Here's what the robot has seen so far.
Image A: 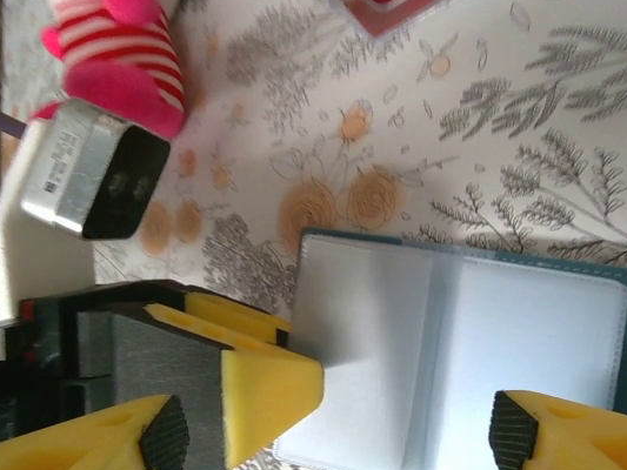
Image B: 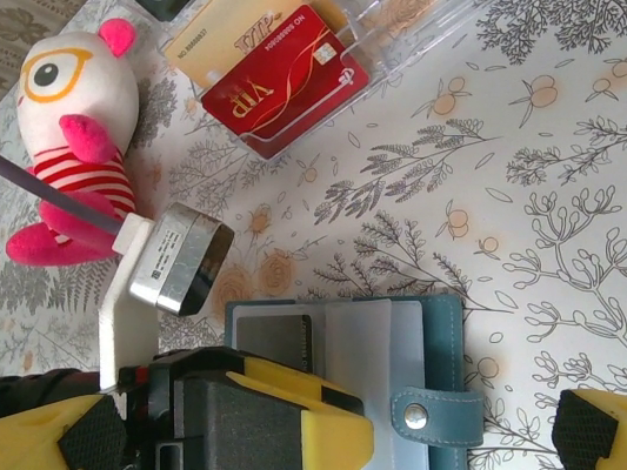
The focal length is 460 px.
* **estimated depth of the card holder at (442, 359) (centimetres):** 20.6
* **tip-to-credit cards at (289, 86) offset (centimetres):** 2.5 to the left, 4.0 up and 20.3 forward
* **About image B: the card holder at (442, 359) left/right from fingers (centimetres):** 4.8 to the right
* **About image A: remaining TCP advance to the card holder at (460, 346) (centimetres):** 6.7
